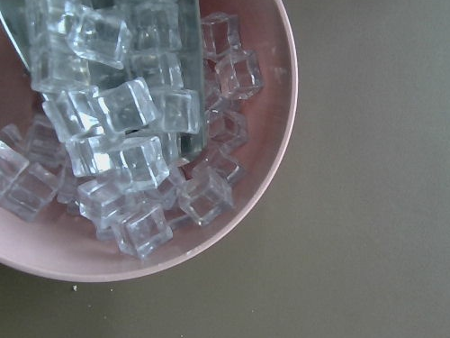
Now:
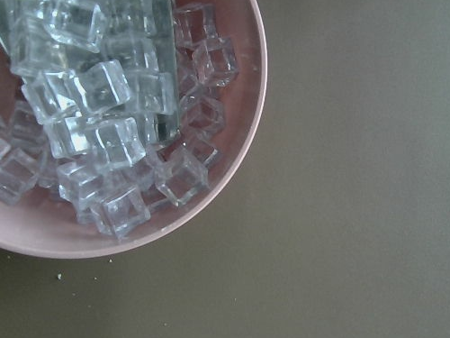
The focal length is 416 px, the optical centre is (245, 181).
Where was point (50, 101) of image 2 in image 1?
[72, 117]
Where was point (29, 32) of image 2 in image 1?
[51, 48]
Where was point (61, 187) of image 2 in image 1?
[81, 204]
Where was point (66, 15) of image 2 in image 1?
[90, 32]
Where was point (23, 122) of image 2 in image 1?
[42, 136]
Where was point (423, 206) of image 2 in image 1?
[443, 220]
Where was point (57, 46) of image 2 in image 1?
[78, 60]
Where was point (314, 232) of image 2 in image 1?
[333, 245]
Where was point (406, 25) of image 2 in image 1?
[431, 34]
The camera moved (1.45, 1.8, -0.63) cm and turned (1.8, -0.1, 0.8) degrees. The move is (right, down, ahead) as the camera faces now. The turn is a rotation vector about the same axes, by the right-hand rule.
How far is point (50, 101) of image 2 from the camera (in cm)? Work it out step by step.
Match in image 1: (72, 117)
Lens distortion: small
With the camera's turn undone = (72, 117) rotated by (-1.8, 0.1, -0.8) degrees = (73, 133)
Disparity in y = 133 - 101 = 32 px
Pixels from centre = 133 - 181 = -48 px
Depth = (focal length × move down - pixels from centre × move ahead) / disparity = (416 × 1.8 - (-48) × (-0.63)) / 32 = (748.8 - 30.24) / 32 = 718.56 / 32 = 22.5 cm
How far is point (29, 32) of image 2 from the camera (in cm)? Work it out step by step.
Match in image 1: (51, 48)
Lens distortion: small
With the camera's turn undone = (51, 48) rotated by (-1.8, 0.1, -0.8) degrees = (52, 65)
Disparity in y = 65 - 32 = 33 px
Pixels from centre = 65 - 181 = -116 px
Depth = (focal length × move down - pixels from centre × move ahead) / disparity = (416 × 1.8 - (-116) × (-0.63)) / 33 = (748.8 - 73.08) / 33 = 675.72 / 33 = 20.5 cm
